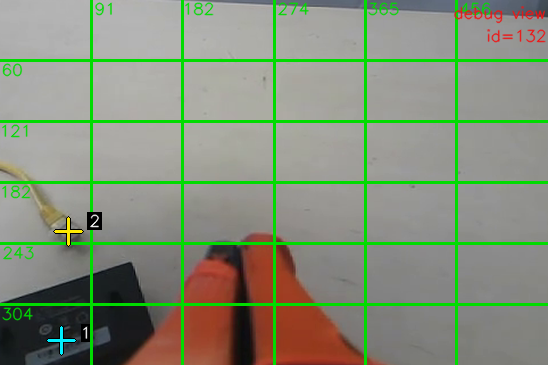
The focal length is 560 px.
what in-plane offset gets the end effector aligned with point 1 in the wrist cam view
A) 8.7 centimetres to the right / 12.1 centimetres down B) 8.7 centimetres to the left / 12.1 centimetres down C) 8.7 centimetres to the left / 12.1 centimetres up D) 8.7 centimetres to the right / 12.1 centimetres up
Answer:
B)
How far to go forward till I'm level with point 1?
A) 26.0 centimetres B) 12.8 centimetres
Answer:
B)
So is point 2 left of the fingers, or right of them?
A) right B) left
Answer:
B)
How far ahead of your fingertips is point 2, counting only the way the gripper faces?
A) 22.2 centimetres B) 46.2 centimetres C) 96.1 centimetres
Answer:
A)
